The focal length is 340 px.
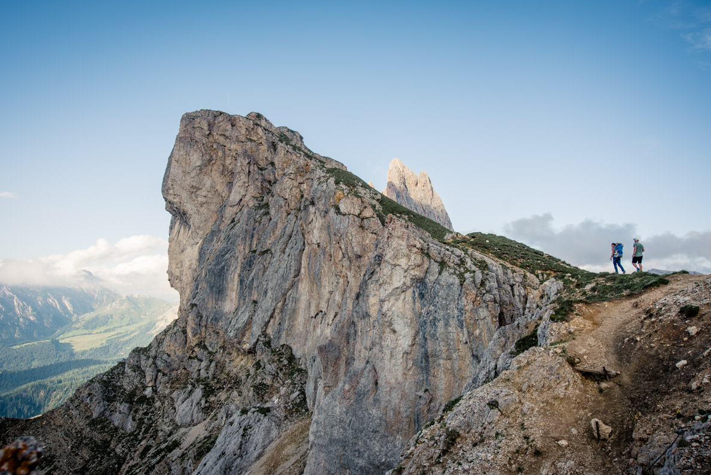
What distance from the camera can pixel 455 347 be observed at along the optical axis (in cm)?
3232

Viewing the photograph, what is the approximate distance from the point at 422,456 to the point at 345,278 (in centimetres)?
3447

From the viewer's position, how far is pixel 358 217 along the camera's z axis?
174ft

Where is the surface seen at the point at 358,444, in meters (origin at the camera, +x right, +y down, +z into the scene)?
(0.25, 20.26, 32.76)

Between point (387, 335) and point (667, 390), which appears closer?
point (667, 390)

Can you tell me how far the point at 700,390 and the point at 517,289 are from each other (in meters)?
23.2

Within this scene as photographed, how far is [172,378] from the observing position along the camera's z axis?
7213 centimetres

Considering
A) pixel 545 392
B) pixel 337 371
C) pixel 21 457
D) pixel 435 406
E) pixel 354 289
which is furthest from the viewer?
pixel 354 289

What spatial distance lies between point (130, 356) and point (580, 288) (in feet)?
300

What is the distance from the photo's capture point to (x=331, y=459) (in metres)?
33.5

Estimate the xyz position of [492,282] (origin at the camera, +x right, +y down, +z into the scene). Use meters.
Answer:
(14.19, 4.68, 34.89)

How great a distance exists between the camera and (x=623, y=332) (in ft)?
59.1

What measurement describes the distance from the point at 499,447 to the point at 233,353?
61.5 metres

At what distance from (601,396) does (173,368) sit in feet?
265

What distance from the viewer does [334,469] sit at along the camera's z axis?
33.1 metres

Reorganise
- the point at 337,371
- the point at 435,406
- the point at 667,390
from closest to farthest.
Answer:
the point at 667,390 < the point at 435,406 < the point at 337,371

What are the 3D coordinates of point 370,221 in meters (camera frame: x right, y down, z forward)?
(2.22, -2.32, 51.59)

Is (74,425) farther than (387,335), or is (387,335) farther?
(74,425)

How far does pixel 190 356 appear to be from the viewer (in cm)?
7306

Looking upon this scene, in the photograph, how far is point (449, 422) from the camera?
1890 centimetres

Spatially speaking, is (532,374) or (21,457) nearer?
(21,457)

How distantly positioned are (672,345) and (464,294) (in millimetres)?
18953

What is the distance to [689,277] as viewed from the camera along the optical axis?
67.0 ft
